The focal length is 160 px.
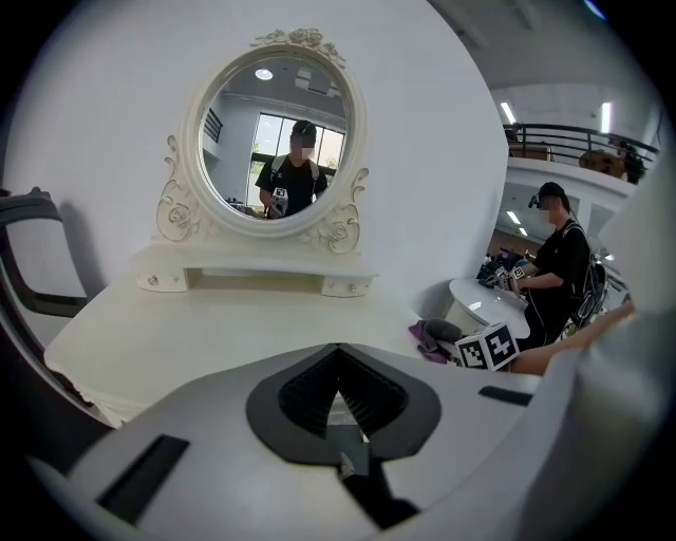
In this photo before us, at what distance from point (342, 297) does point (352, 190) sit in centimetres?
35.1

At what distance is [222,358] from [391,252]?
0.68 metres

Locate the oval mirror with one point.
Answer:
(278, 131)

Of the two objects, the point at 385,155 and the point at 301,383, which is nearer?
the point at 301,383

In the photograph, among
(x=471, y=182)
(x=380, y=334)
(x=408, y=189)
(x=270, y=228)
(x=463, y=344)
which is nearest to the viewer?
(x=463, y=344)

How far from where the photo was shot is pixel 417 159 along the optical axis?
536mm

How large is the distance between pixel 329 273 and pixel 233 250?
29.8 cm

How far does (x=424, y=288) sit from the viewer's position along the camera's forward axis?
0.93m

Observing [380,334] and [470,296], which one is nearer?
[380,334]

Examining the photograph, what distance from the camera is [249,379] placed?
0.06 metres

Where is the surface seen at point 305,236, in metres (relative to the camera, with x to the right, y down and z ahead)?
(-0.103, -0.108, 0.509)

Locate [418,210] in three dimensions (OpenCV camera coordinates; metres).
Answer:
(0.367, -0.264, 0.653)

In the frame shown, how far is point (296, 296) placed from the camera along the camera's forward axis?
0.46 m

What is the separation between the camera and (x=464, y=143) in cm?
58.7

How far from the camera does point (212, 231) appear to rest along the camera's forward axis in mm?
396

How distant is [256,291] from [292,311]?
13.1cm

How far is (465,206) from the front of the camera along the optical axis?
78.0 centimetres

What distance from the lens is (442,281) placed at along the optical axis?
0.99 metres
